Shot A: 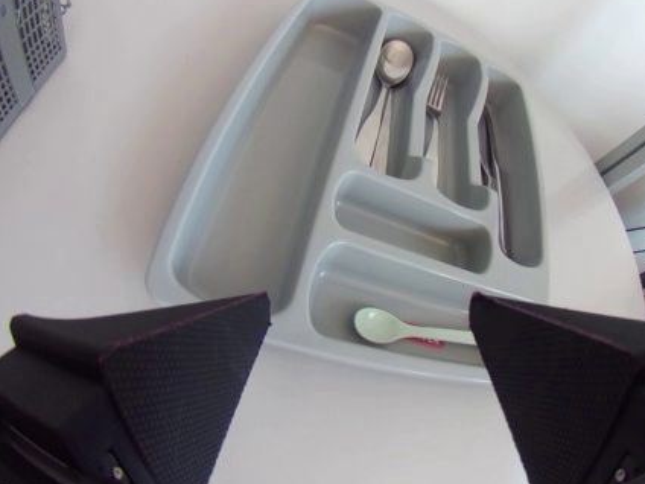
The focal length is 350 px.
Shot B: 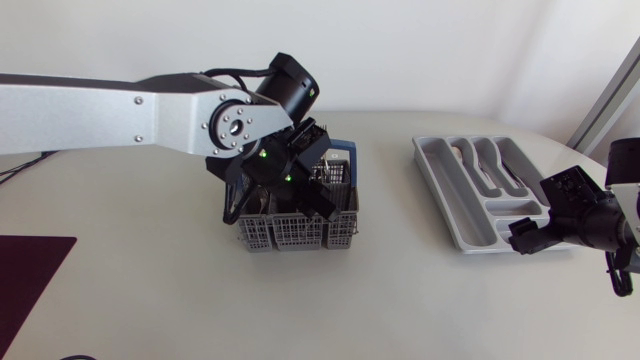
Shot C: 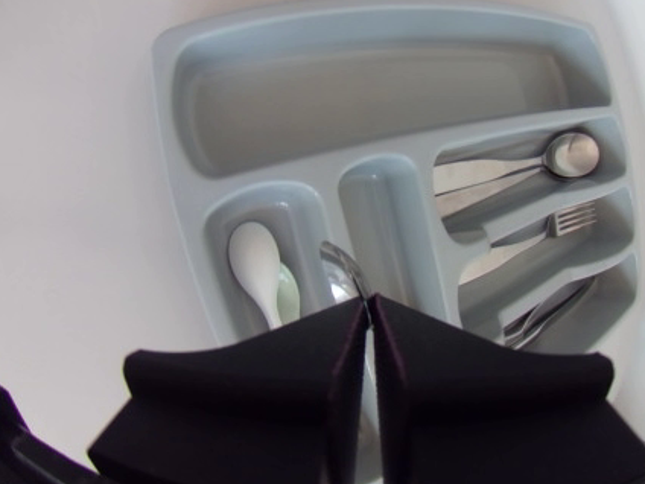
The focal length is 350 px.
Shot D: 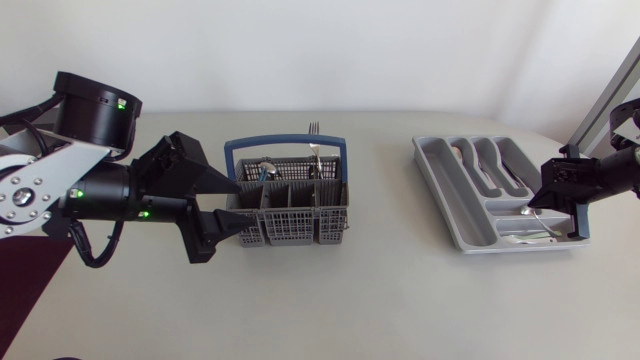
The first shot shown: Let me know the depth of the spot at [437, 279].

Roughly 8.9in from the viewpoint.

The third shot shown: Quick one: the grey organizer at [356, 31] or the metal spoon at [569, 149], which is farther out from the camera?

The metal spoon is farther.

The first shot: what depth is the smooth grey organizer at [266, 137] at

Its depth is about 10.6in.

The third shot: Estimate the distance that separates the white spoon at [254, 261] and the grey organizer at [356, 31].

Looks like 5.6in.

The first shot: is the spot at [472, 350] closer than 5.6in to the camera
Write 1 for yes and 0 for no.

0

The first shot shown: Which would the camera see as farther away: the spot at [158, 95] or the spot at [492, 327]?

The spot at [158, 95], by depth.

